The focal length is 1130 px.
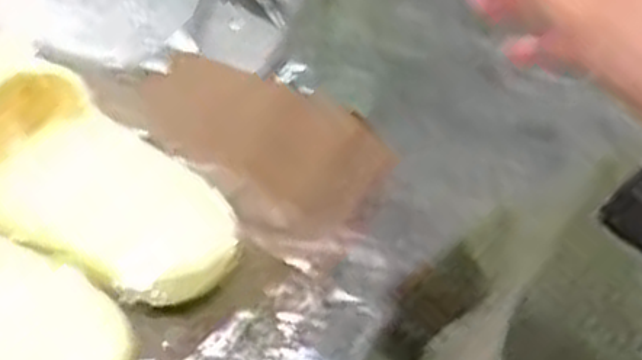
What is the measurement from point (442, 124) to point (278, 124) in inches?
36.28

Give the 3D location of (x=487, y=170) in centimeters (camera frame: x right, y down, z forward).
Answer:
(22.6, -1.4, 157.3)

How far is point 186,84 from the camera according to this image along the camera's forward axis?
684mm

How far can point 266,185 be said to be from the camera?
679 millimetres

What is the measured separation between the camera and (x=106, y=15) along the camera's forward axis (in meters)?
0.69

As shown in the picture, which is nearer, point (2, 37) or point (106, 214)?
point (106, 214)

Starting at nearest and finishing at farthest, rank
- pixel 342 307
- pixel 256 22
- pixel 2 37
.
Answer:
pixel 342 307 → pixel 2 37 → pixel 256 22

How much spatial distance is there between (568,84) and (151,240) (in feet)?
0.75

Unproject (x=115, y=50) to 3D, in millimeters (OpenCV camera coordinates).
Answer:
(-128, -81, 697)

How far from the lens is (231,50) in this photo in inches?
47.11

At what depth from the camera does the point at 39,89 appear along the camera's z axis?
0.60m

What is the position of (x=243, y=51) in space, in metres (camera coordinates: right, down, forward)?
(-0.083, -0.137, 1.200)

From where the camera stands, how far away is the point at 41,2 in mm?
676

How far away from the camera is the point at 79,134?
0.60 metres

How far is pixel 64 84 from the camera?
0.60m

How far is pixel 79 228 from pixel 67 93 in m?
0.07

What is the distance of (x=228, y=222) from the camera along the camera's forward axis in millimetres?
597

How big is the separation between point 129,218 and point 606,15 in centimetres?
26.8

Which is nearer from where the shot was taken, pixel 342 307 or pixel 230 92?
pixel 342 307

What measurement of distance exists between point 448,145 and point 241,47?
0.48 m

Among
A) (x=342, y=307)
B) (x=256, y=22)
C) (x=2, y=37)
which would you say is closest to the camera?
(x=342, y=307)

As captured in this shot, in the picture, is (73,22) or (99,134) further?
(73,22)
